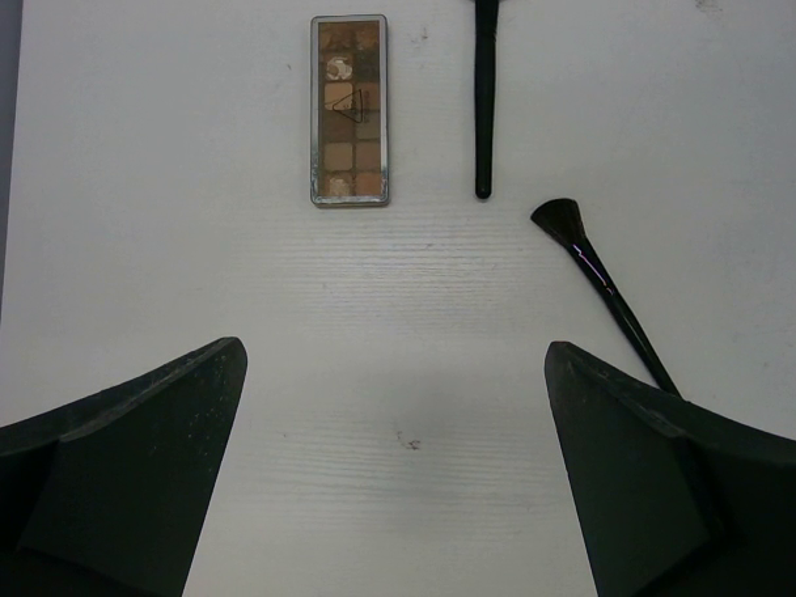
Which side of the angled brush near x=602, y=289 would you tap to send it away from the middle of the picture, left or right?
left
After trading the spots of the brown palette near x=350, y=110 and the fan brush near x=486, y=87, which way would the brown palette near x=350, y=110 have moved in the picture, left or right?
right
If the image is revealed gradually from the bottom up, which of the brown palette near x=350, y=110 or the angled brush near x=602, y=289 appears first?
the angled brush
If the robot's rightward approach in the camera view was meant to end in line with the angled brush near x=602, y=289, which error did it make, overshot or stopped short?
stopped short
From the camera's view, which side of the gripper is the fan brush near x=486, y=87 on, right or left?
right
